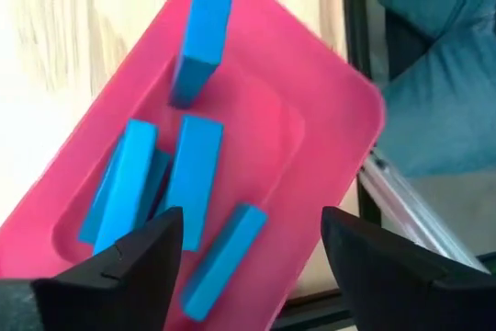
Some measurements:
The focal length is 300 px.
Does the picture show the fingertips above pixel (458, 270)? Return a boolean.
True.
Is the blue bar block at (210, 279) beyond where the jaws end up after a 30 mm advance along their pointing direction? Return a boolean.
true
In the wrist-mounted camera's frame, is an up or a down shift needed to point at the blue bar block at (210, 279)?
Head down to aim at the blue bar block at (210, 279).
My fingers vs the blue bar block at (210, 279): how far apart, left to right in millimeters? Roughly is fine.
Something like 17 mm left.
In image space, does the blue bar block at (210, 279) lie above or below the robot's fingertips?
In the photo, the blue bar block at (210, 279) is below the robot's fingertips.
